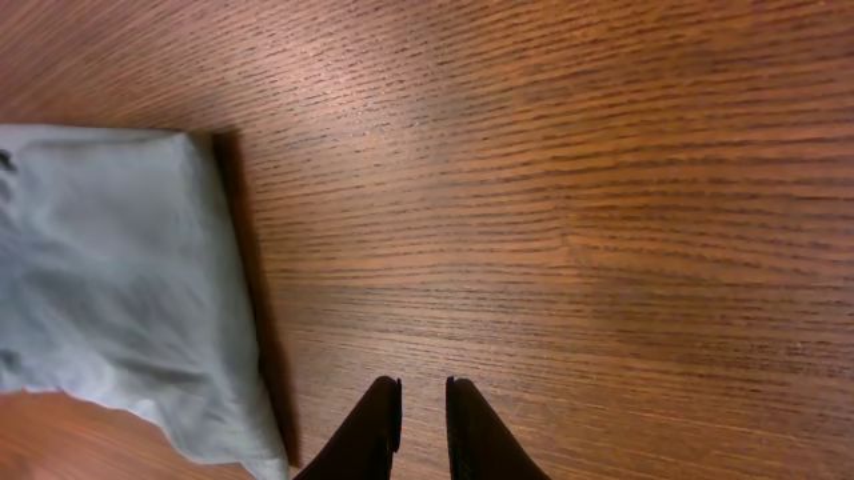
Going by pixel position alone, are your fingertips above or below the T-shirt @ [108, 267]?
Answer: below
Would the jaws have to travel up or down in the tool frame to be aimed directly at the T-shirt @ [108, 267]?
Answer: down
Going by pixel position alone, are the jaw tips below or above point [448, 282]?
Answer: below
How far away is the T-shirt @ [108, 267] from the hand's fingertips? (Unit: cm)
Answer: about 21.8 centimetres
